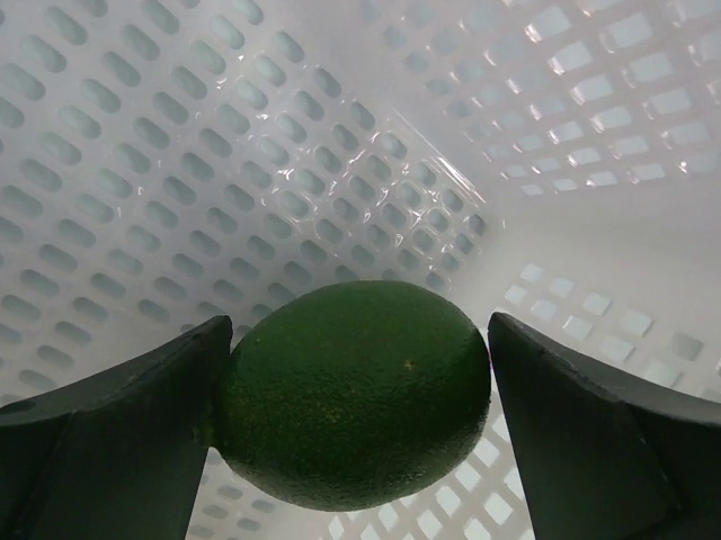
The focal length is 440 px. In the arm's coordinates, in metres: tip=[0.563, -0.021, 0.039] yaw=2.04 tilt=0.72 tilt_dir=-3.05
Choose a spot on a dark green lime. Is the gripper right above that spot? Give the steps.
Dark green lime: at (355, 388)
Where the gripper would land: (358, 325)
Error right in the image ≈ -0.014 m
Error up in the image ≈ 0.001 m
Image right, in the arm's axes = (cos(yaw), sin(yaw)) = (cos(2.04), sin(2.04)) = (-0.452, 0.892)
Image up, in the arm's axes = (-sin(yaw), cos(yaw)) = (-0.892, -0.452)
Move = error right × image right + error up × image up = -0.014 × (-0.452, 0.892) + 0.001 × (-0.892, -0.452) = (0.005, -0.013) m
Goal = tip + move = (0.563, -0.021) + (0.005, -0.013) = (0.568, -0.034) m
Distance to move = √(0.005² + (-0.013)²) = 0.014 m
Lined up (within 0.02 m)? 0.014 < 0.02, so yes
